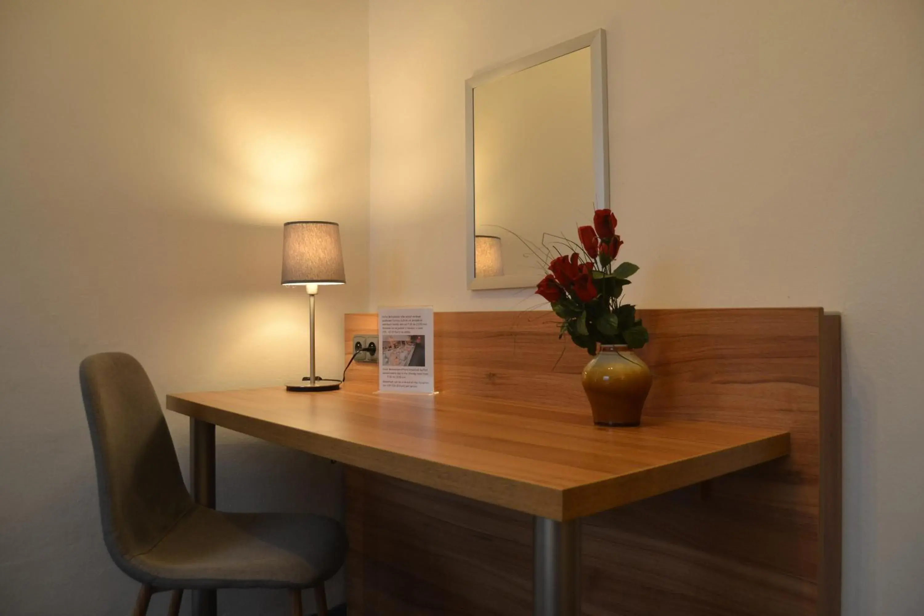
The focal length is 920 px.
The printed information card at (406, 350): how wide (m)?
about 0.17 meters
The glossy yellow vase at (616, 386): how wide (m)?
about 0.19 meters
The table lamp: how wide (m)?
about 0.20 meters
how long is the thing, the table lamp
(in m)
about 0.55 meters
How far do you reckon the glossy yellow vase at (616, 386) is from the printed information card at (406, 350) (m)?
about 0.95 meters
Identify the larger of the printed information card at (406, 350) and the mirror glass.
the mirror glass
How far into the scene is the printed information card at (406, 350), counting from the camera (m)?
about 2.93 meters
